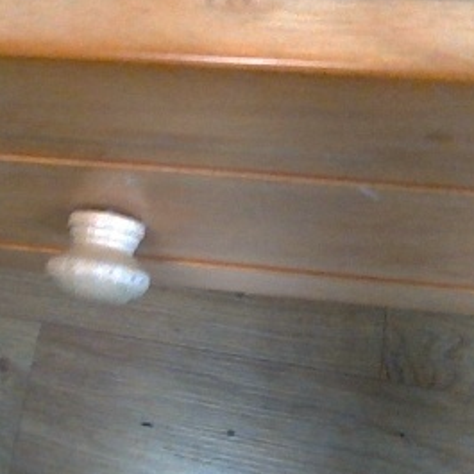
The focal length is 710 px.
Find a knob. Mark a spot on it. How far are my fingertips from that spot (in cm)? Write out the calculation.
Where the fingertips would meet: at (241, 398), depth ≈ 10.0 cm
Knob: at (97, 258), depth ≈ 16.6 cm
Forward = object depth - fingertip depth = 16.6 - 10.0 = 6.6 cm
Right of the fingertips ≈ -2.8 cm
Down from the fingertips ≈ -1.8 cm
Straight-line distance = √(forward² + right² + down²) = √(6.6² + (-2.8)² + (-1.8)²) = 7.4 cm
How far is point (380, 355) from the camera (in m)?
0.48
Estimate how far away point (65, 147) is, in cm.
13.9
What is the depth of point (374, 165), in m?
0.13
